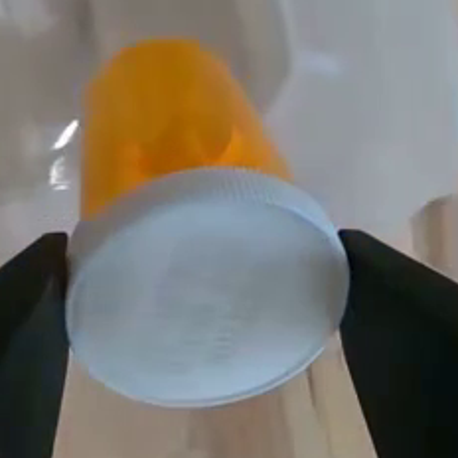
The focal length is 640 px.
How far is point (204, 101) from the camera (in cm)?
12.6
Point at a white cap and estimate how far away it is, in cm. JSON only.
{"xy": [208, 259], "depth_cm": 9.3}
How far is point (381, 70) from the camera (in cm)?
21.0
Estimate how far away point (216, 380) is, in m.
0.101
